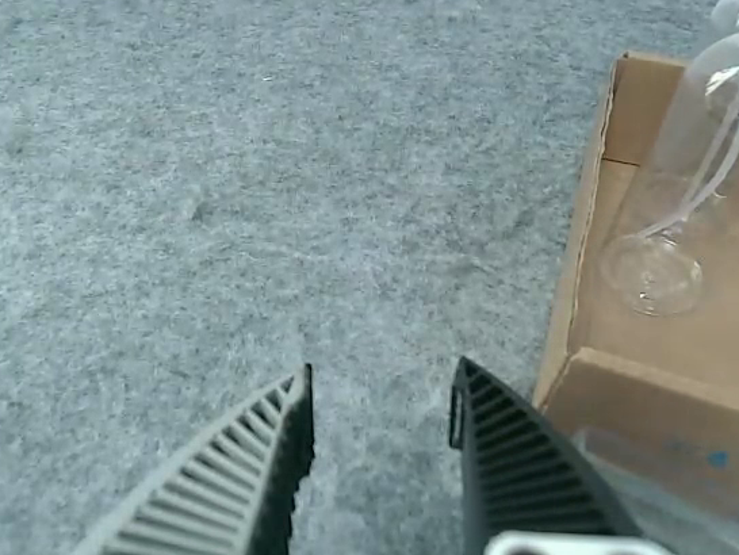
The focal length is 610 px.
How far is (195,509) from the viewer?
8.6 cm

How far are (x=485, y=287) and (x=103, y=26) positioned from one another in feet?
0.954

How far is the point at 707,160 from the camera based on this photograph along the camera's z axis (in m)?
0.236

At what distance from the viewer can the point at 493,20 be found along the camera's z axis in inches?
15.39

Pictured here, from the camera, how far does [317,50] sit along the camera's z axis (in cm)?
36.6

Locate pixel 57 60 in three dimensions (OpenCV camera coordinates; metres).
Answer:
(-0.181, -0.126, 0.361)

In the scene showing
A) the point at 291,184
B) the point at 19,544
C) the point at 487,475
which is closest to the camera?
the point at 487,475

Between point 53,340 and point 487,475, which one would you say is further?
point 53,340

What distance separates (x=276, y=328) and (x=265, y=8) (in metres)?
0.242

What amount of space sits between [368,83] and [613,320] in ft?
0.614

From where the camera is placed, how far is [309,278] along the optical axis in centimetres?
26.3

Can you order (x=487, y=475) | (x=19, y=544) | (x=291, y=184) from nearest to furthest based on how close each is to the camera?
(x=487, y=475) → (x=19, y=544) → (x=291, y=184)

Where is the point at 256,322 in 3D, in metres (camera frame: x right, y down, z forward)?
(-0.046, 0.019, 0.250)

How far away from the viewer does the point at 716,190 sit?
241 mm

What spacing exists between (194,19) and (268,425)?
348mm

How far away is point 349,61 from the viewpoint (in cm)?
36.1

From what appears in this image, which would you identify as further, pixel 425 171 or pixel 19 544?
pixel 425 171

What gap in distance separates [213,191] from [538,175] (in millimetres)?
159

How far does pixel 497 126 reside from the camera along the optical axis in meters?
0.326

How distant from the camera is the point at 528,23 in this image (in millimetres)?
391

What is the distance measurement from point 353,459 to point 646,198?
16.6 cm

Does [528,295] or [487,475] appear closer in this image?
[487,475]

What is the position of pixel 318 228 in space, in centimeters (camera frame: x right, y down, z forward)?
(-2.3, -2.3, 28.0)
